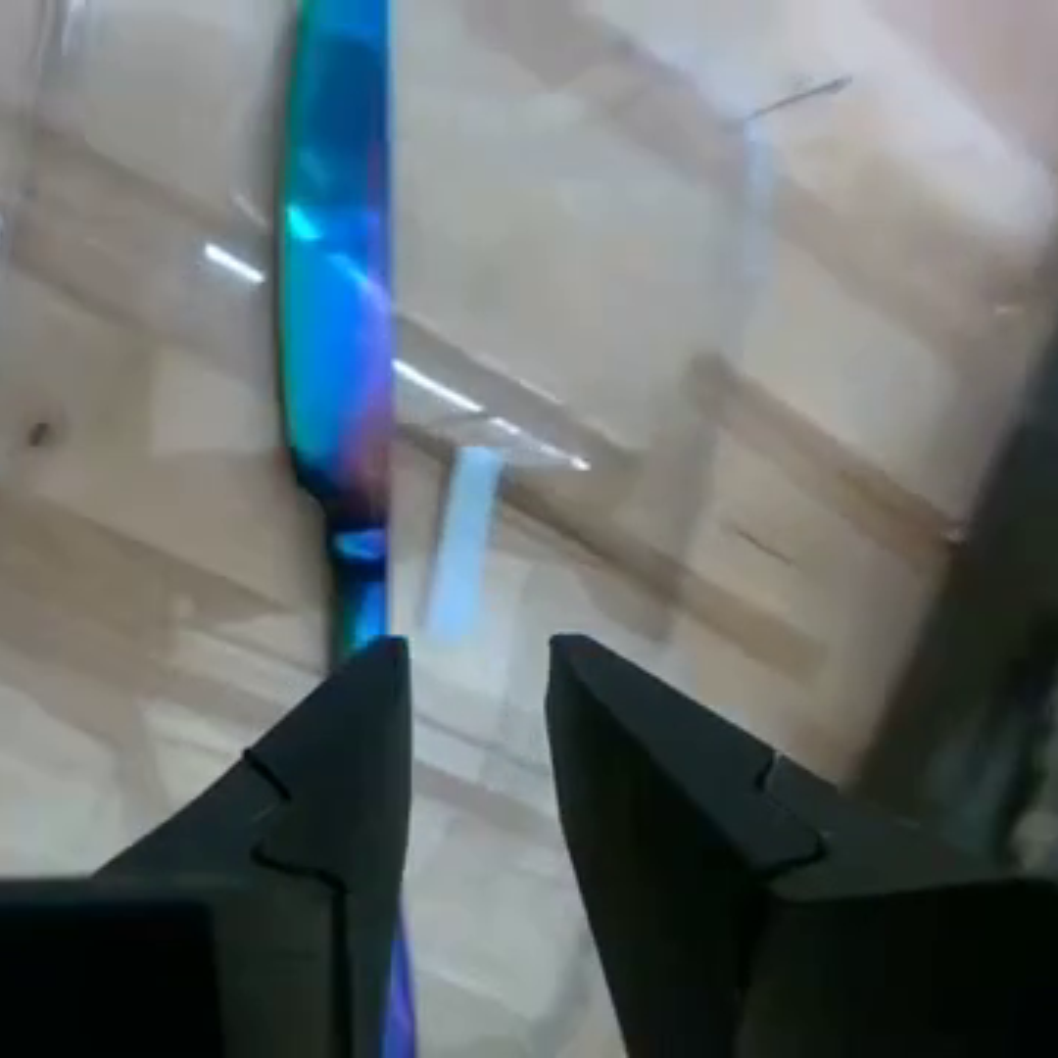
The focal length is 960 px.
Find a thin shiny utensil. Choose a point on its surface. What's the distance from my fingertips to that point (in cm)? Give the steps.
Where the fingertips would meet: at (501, 695), depth ≈ 10.9 cm
Thin shiny utensil: at (333, 189), depth ≈ 17.4 cm
Forward = object depth − fingertip depth = 17.4 − 10.9 = 6.5 cm
Right of the fingertips ≈ -2.4 cm
Down from the fingertips ≈ -8.1 cm
Straight-line distance = √(forward² + right² + down²) = √(6.5² + (-2.4)² + (-8.1)²) = 10.7 cm
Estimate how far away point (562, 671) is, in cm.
9.6
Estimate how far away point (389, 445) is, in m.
0.186
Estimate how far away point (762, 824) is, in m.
0.063
